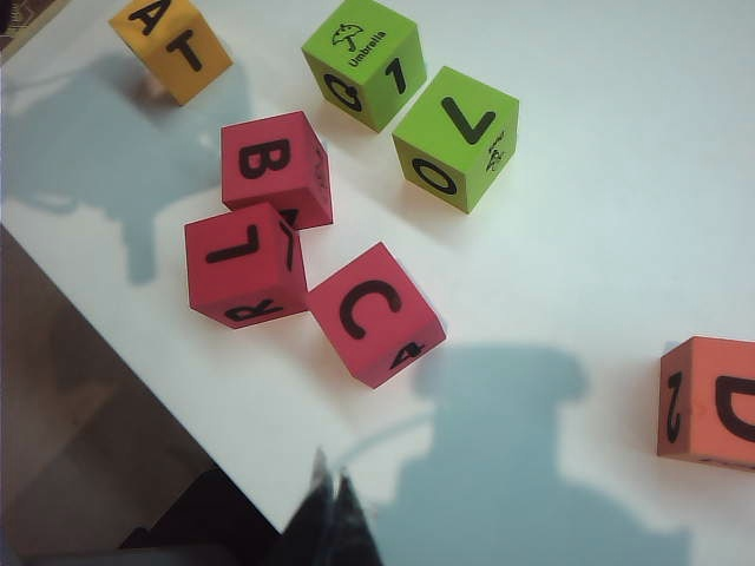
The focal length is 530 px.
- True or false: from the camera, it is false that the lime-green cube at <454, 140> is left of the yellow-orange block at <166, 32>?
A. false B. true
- B
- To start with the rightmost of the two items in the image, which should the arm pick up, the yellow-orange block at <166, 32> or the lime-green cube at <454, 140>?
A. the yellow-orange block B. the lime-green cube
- B
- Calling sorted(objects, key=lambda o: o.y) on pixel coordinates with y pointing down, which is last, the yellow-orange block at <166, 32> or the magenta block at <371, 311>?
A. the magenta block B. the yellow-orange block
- A
